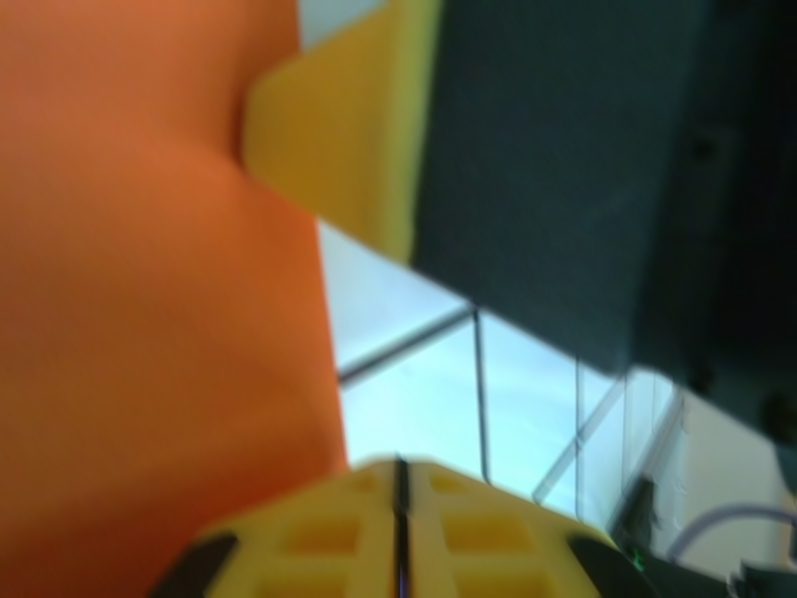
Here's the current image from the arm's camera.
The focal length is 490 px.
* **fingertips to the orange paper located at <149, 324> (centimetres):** 5.3
